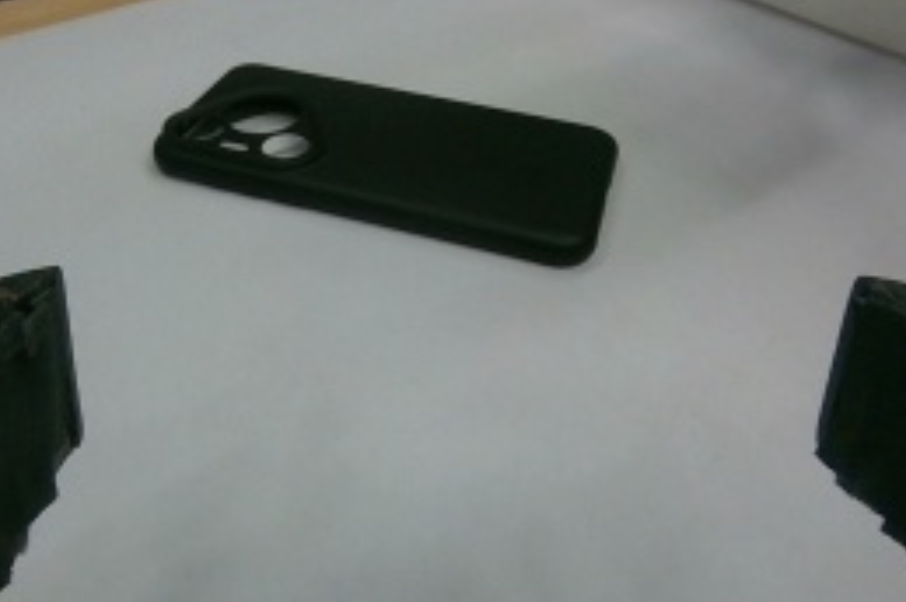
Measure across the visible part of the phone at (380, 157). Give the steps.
Real size: about 16.3 cm
Opposite edges: (168, 115), (603, 202)
Apparent size = sqrt((603 - 168)^2 + (202 - 115)^2) = 444 px
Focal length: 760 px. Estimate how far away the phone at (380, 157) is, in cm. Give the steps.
Distance from the camera = focal length * real size / apparent size = 760 * 16.3 / 444 = 27.9 cm
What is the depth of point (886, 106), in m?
0.326
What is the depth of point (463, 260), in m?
0.249
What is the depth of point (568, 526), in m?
0.180
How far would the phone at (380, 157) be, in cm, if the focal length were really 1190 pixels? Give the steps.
Distance from the camera = focal length * real size / apparent size = 1190 * 16.3 / 444 = 43.7 cm
